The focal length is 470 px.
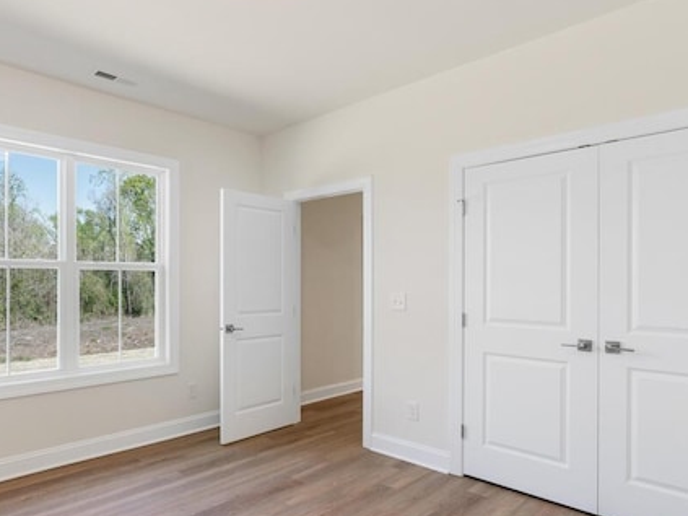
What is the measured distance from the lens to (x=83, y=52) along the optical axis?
9.36 ft

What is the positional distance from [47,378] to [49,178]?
1443 millimetres

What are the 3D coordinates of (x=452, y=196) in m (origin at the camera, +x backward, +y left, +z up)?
(-3.30, -0.71, 0.41)

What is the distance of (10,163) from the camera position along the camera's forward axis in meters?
2.98

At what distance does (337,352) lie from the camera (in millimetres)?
5431

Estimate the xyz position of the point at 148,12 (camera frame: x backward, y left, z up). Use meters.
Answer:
(-2.50, 1.06, 1.33)

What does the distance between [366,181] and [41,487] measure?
3.12 meters

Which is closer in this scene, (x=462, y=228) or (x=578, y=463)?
(x=578, y=463)

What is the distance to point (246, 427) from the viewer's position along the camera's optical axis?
373 centimetres

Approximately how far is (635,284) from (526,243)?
1.95 ft

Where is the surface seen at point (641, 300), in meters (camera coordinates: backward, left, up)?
(-2.64, -1.52, -0.23)

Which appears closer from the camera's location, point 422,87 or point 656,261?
point 656,261

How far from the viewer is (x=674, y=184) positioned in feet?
8.48

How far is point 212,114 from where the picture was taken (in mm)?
3999

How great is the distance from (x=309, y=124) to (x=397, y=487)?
303cm

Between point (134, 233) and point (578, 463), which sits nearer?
point (578, 463)

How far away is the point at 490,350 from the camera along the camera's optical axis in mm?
3119

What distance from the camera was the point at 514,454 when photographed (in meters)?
2.99

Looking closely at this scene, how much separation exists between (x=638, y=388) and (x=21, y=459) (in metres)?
3.73

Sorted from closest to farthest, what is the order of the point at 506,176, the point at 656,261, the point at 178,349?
the point at 656,261 → the point at 506,176 → the point at 178,349

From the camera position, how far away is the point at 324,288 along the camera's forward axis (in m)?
5.36

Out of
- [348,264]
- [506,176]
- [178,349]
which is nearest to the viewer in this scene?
[506,176]

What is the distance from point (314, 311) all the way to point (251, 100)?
242cm
